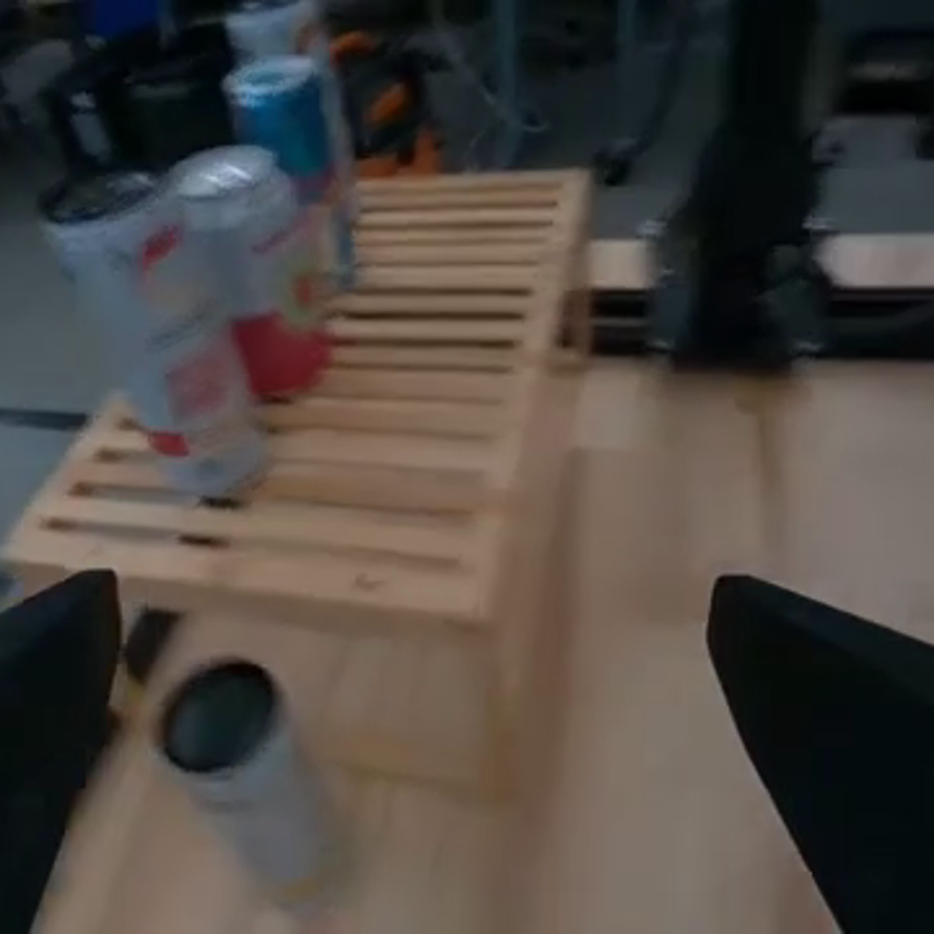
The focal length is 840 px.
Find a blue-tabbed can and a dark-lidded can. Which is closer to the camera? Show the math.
Blue-tabbed can: at (278, 99), depth: about 44.8 cm
Dark-lidded can: at (232, 748), depth: about 33.7 cm
Depths: 33.7 < 44.8
Closer: dark-lidded can
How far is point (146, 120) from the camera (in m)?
2.910
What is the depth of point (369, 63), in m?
2.289
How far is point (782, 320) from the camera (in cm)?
64.5
